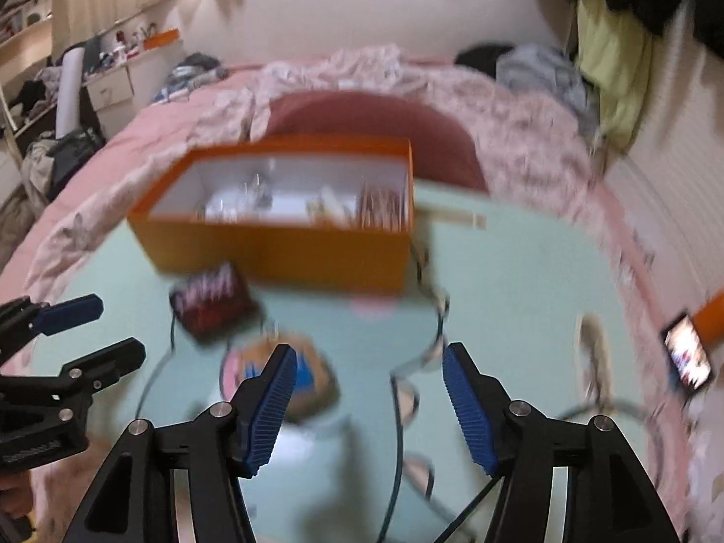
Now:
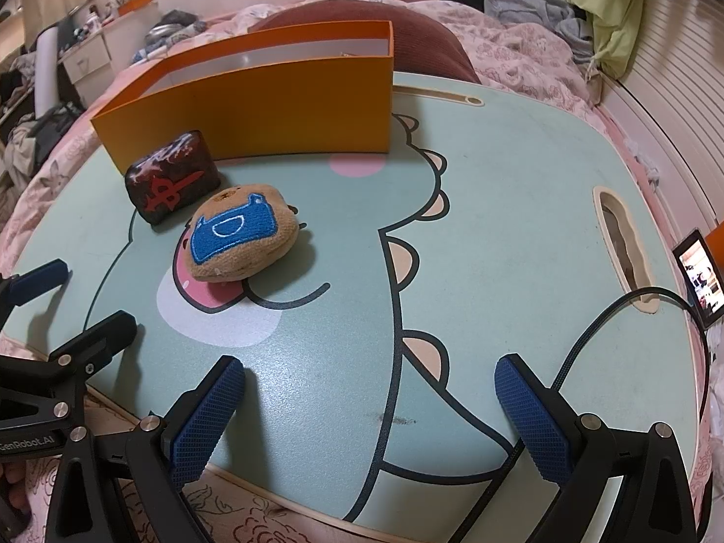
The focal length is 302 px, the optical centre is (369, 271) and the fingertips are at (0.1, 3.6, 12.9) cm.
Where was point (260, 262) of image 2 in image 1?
[301, 409]
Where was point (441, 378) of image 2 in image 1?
[427, 487]
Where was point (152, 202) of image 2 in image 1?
[196, 325]
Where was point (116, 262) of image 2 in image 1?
[161, 366]
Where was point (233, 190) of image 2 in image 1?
[275, 339]
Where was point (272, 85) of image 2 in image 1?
[305, 242]
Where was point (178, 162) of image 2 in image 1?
[220, 300]
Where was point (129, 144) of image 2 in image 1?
[164, 251]
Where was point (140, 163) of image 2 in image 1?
[185, 292]
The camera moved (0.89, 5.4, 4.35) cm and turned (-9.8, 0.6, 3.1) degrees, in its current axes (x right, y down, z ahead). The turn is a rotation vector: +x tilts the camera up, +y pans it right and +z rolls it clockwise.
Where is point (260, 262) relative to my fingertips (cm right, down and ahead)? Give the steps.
Match in image 1: (301, 409)
Lens distortion: too large to triangulate
Depth ≈ 12.1 cm
Right of the camera ≈ -4.6 cm
Down from the camera ≈ -0.4 cm
From the fingertips = (right, down, depth) − fingertips = (-4.6, -0.4, 12.1) − (0.1, 3.6, 12.9) = (-4.7, -4.0, -0.8) cm
Between the fingers? no
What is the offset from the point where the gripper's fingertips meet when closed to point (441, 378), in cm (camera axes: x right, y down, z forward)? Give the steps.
Match in image 1: (427, 487)
Lens distortion: too large to triangulate
Depth ≈ 11.1 cm
Right of the camera ≈ 2.8 cm
Down from the camera ≈ 4.2 cm
From the fingertips = (right, down, depth) − fingertips = (2.8, 4.2, 11.1) − (0.1, 3.6, 12.9) = (2.7, 0.6, -1.8) cm
Between the fingers? maybe
